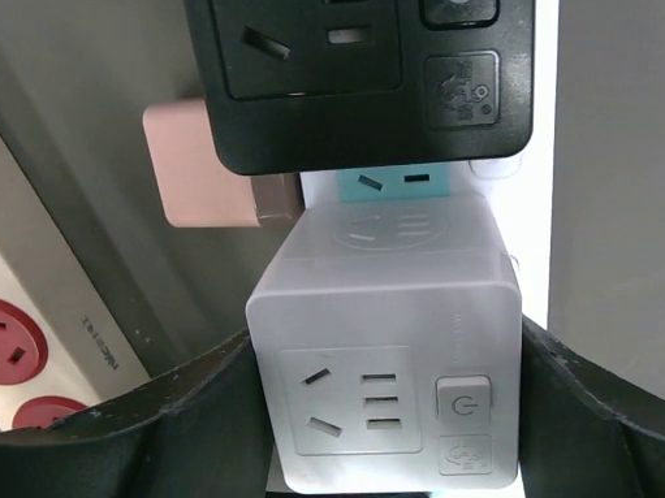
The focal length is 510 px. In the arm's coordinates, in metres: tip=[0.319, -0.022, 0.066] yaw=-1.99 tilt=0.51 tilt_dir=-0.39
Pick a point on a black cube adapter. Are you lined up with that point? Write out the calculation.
Black cube adapter: pixel (349, 52)
Going straight down, the gripper lands at: (395, 321)
Error right in the picture: about -0.008 m
Error up in the picture: about 0.072 m
Picture right, in the arm's axes = (cos(yaw), sin(yaw)) = (cos(-1.99), sin(-1.99)) = (-0.407, -0.913)
Picture up, in the arm's axes = (-sin(yaw), cos(yaw)) = (0.913, -0.407)
Move = error right * picture right + error up * picture up = -0.008 * (-0.407, -0.913) + 0.072 * (0.913, -0.407) = (0.069, -0.022) m
New position = tip + move = (0.319, -0.022) + (0.069, -0.022) = (0.388, -0.044) m
Length of the move = sqrt(0.069^2 + (-0.022)^2) = 0.072 m
Lined up (within 0.02 m)? 0.072 >= 0.02, so no
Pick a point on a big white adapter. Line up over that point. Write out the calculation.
Big white adapter: pixel (384, 312)
Going straight down, the gripper lands at: (395, 321)
Error right in the picture: about -0.002 m
Error up in the picture: about 0.022 m
Picture right, in the arm's axes = (cos(yaw), sin(yaw)) = (cos(-1.99), sin(-1.99)) = (-0.407, -0.913)
Picture up, in the arm's axes = (-sin(yaw), cos(yaw)) = (0.913, -0.407)
Move = error right * picture right + error up * picture up = -0.002 * (-0.407, -0.913) + 0.022 * (0.913, -0.407) = (0.021, -0.007) m
New position = tip + move = (0.319, -0.022) + (0.021, -0.007) = (0.340, -0.029) m
Length of the move = sqrt(0.021^2 + (-0.007)^2) = 0.022 m
Lined up before moving (within 0.02 m)? 0.022 >= 0.02, so no
